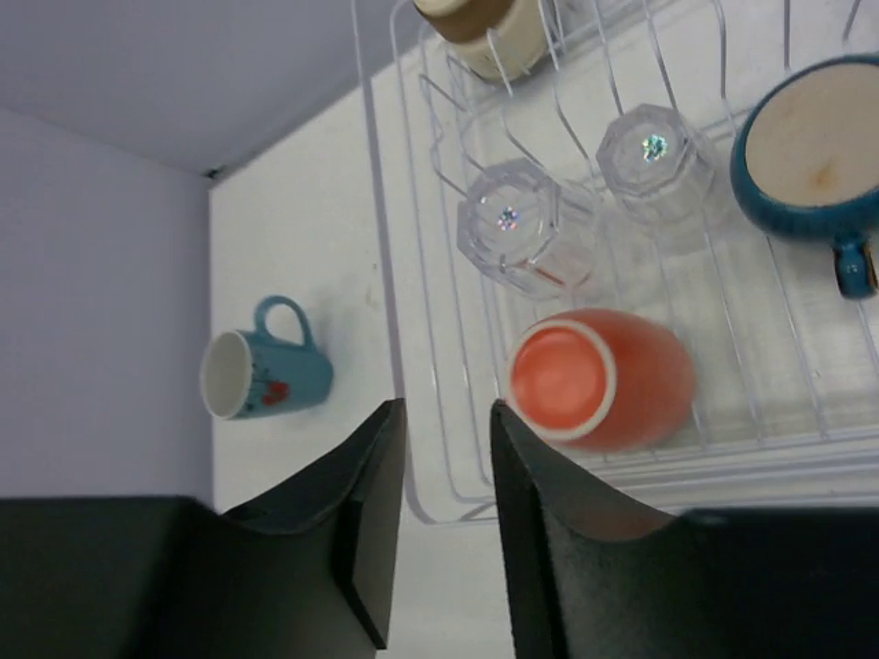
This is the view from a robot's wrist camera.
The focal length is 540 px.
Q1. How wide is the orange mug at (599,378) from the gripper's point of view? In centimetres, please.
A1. About 7.0 centimetres across.

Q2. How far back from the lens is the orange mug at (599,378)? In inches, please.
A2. It's roughly 9.5 inches from the lens.

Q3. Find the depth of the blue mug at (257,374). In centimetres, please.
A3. 46.3 centimetres from the camera.

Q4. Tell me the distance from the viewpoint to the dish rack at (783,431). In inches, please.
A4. Approximately 11.8 inches.

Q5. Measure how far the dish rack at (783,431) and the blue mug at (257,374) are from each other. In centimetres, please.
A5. Around 38.9 centimetres.

